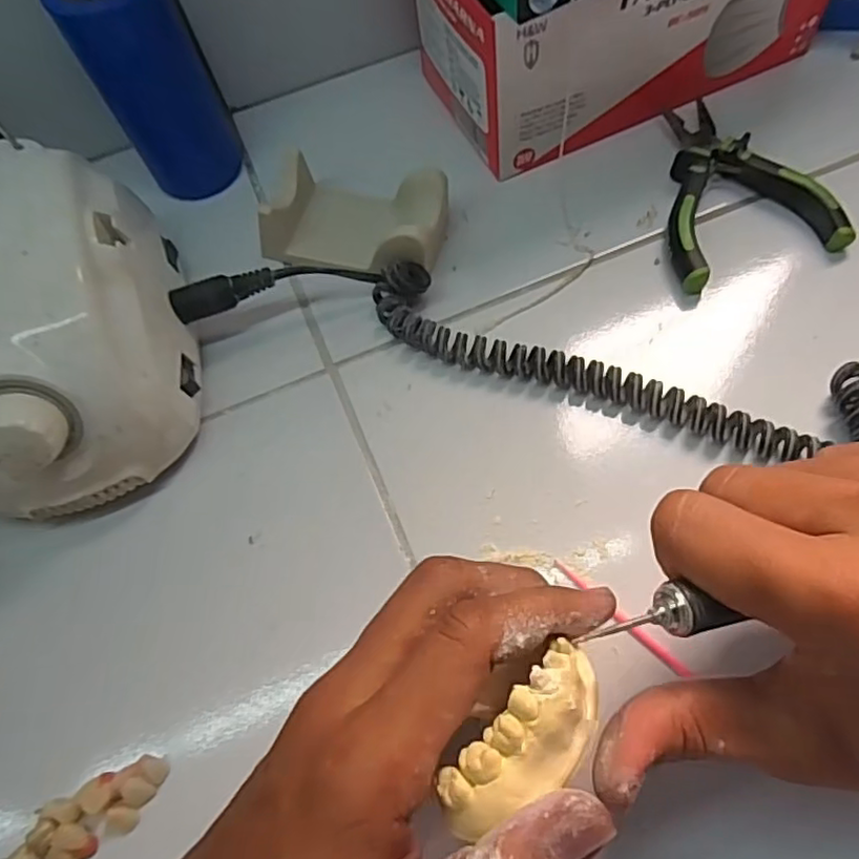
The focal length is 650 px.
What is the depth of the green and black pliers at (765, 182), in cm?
33.0
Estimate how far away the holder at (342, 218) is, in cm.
32.6
